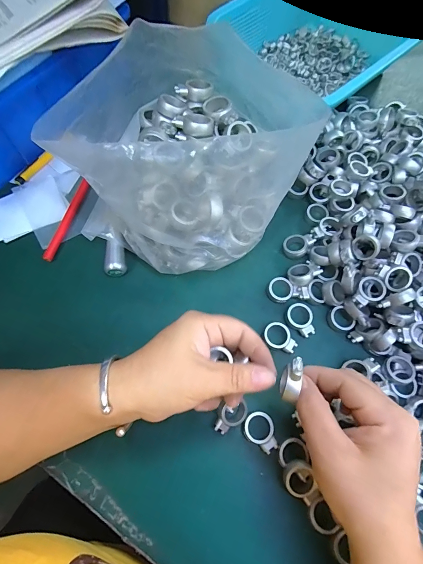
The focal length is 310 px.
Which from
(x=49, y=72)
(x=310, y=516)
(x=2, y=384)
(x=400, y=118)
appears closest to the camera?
(x=2, y=384)

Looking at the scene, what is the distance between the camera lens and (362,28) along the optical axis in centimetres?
48.1

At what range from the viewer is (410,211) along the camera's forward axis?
12.38 inches

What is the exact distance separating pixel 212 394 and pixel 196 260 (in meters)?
0.129

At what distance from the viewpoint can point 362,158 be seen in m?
0.377

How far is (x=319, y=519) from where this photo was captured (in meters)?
0.246

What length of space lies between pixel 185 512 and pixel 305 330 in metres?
0.188

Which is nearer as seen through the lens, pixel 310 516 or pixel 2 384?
pixel 2 384

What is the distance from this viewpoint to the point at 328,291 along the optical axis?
1.025ft

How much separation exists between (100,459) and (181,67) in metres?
0.341

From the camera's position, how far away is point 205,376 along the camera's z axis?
0.210 metres

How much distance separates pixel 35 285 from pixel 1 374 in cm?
10.1

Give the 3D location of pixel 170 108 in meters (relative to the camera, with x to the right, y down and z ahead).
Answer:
(-0.035, -0.147, 0.266)

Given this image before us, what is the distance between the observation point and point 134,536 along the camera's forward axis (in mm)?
246

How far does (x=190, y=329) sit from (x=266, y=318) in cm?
12.1

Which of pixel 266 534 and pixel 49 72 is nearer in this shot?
pixel 266 534

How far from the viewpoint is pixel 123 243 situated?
320 mm

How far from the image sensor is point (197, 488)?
261 millimetres

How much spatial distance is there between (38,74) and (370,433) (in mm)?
420

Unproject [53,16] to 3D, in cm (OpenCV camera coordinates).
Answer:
(-14.0, -23.6, 27.8)

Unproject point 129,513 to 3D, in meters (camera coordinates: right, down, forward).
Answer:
(-0.066, 0.186, 0.252)

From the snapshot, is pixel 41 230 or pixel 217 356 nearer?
pixel 217 356

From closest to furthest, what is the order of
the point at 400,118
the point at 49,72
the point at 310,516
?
1. the point at 310,516
2. the point at 49,72
3. the point at 400,118
